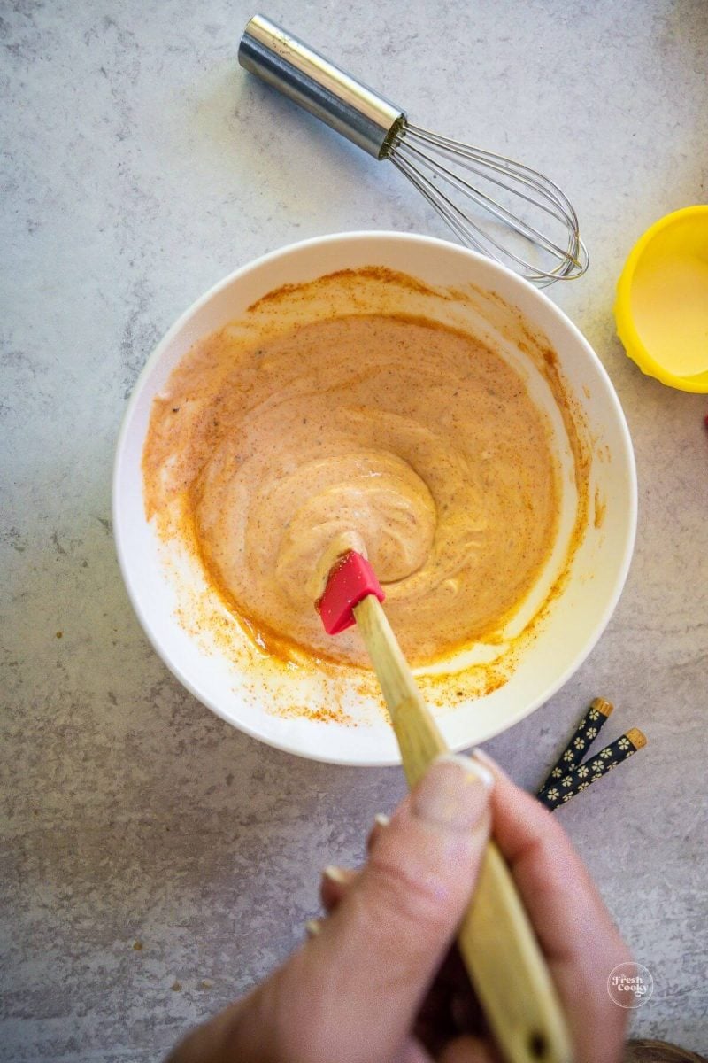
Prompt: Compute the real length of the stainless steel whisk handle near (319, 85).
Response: My estimate is 86mm.

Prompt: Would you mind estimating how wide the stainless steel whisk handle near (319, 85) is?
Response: It's about 24mm across.

